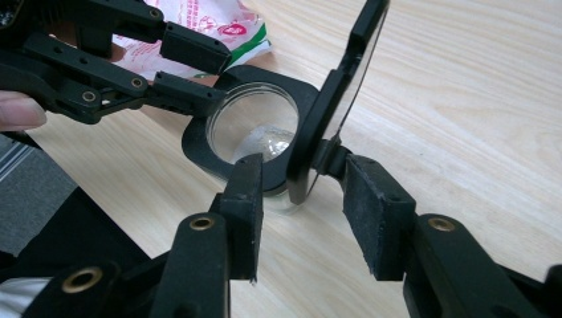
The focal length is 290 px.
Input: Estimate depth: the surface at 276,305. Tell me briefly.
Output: It's roughly 211 mm from the lens.
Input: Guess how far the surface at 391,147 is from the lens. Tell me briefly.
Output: It's about 238 mm away.
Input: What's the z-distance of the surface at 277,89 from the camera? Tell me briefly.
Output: The camera is 179 mm from the surface at 277,89.
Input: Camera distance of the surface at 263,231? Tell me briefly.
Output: It's 231 mm away.
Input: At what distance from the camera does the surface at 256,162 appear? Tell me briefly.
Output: 101 mm, roughly.
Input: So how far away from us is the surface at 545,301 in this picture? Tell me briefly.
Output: Roughly 57 mm.
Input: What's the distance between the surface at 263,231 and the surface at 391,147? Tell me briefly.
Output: Best guess: 125 mm.
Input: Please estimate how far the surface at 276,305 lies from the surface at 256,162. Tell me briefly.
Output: It's about 153 mm.
